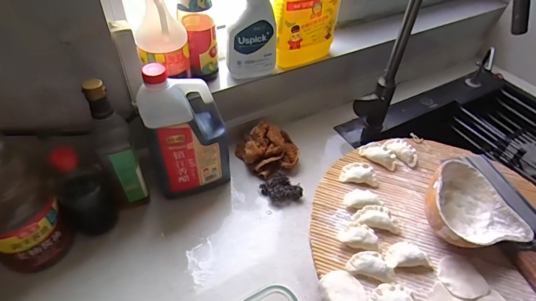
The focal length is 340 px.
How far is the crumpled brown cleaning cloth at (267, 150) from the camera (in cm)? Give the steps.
Edges: (252, 128), (290, 169)
Actual size ≈ 11.8 cm
Size in pixels = √((290 − 252)² + (169 − 128)²) = 56 px
Depth = focal length × actual size / size in pixels = 340 × 11.8 / 56 = 71.6 cm
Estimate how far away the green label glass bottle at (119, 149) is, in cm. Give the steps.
Edges: (92, 78), (131, 205)
Actual size ≈ 21.8 cm
Size in pixels = √((131 − 92)² + (205 − 78)²) = 133 px
Depth = focal length × actual size / size in pixels = 340 × 21.8 / 133 = 55.7 cm
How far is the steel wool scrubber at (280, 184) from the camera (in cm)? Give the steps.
Edges: (268, 177), (297, 200)
Actual size ≈ 7.1 cm
Size in pixels = √((297 − 268)² + (200 − 177)²) = 37 px
Depth = focal length × actual size / size in pixels = 340 × 7.1 / 37 = 65.2 cm
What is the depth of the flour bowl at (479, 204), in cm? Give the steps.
Edges: (448, 159), (525, 242)
Actual size ≈ 15.8 cm
Size in pixels = √((525 − 448)² + (242 − 159)²) = 113 px
Depth = focal length × actual size / size in pixels = 340 × 15.8 / 113 = 47.5 cm
